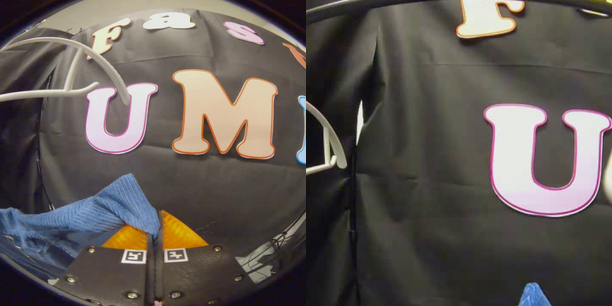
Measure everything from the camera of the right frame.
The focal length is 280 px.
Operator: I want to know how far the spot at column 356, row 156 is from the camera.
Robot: 26.4 inches.
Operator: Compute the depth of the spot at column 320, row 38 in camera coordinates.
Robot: 19.8 inches.
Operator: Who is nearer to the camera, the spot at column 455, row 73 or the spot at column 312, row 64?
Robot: The spot at column 312, row 64.
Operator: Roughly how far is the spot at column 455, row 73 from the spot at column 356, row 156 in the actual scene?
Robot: 14.1 inches.
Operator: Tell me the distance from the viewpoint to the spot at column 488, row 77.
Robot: 27.2 inches.
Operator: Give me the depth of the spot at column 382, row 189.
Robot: 26.5 inches.
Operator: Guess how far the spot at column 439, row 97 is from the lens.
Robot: 27.8 inches.
